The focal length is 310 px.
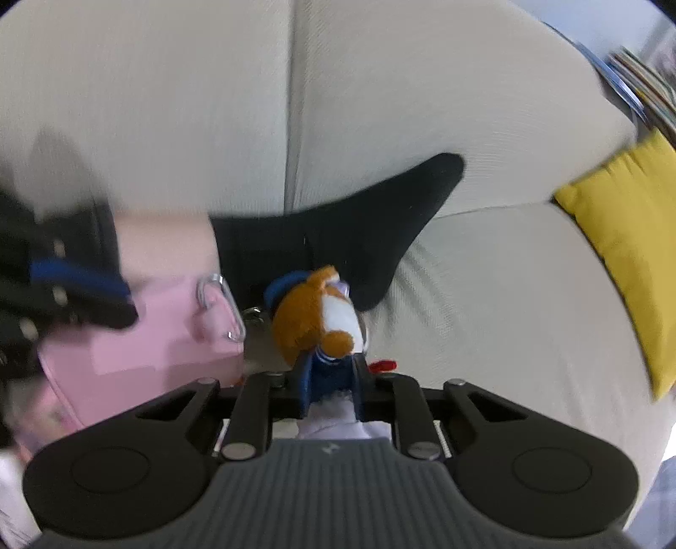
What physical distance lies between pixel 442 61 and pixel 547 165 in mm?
259

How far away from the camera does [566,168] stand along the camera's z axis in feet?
1.26

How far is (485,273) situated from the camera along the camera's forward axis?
1.000ft

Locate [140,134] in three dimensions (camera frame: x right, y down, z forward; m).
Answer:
(-0.141, -0.115, 0.173)

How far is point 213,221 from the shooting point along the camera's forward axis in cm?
21.8

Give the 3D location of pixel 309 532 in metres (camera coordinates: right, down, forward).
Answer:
(-0.004, 0.036, 0.038)

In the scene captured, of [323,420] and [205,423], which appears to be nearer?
[205,423]

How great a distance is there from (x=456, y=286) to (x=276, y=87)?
237 mm

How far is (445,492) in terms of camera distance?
0.148 feet

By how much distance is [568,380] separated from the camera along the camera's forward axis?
0.26 meters

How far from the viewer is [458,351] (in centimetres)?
25.6

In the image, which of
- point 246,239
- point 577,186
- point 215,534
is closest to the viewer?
point 215,534

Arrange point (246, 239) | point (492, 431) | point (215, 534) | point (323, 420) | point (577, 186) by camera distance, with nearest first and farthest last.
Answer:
1. point (215, 534)
2. point (492, 431)
3. point (323, 420)
4. point (246, 239)
5. point (577, 186)

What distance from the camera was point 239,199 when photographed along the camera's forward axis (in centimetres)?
25.1

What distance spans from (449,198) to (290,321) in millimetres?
267

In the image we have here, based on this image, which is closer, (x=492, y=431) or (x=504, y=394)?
(x=492, y=431)

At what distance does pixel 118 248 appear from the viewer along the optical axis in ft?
0.56

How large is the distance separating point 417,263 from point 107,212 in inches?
10.60

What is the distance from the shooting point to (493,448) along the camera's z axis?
2.19 inches

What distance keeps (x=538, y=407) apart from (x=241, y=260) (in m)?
0.29

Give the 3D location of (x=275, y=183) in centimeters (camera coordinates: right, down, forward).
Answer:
(-5.3, -9.7, 25.9)

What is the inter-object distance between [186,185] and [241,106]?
0.07 meters

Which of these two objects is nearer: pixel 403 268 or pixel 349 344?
pixel 349 344
